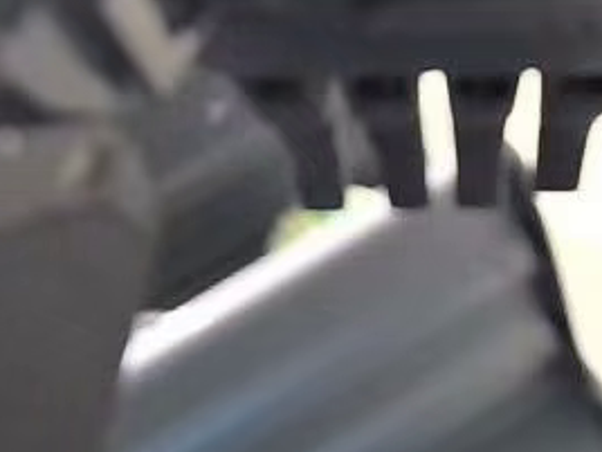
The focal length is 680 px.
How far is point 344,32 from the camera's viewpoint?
0.071 metres

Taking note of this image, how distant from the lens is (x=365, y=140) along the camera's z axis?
13.0 centimetres

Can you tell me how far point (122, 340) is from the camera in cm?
7.7

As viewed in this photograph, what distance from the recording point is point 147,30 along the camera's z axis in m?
0.070

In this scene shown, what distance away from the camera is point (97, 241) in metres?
0.071

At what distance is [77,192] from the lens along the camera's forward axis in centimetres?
6.9

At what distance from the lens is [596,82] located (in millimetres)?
94

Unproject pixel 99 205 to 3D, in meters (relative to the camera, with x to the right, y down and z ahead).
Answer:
(-0.018, -0.002, 0.070)

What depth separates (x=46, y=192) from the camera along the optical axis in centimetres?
6.7

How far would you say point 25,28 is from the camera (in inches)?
2.75

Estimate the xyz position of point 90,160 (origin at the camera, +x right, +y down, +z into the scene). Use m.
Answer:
(-0.019, -0.006, 0.069)

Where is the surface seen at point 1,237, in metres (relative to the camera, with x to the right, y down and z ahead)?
(-0.025, 0.001, 0.065)
